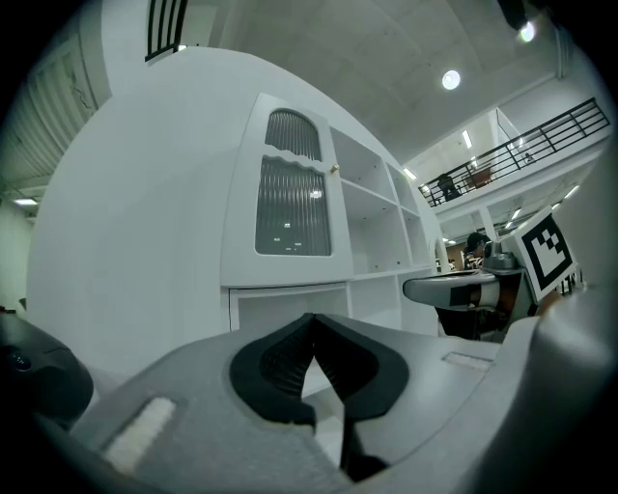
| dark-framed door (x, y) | not in frame |
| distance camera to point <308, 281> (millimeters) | 293 |
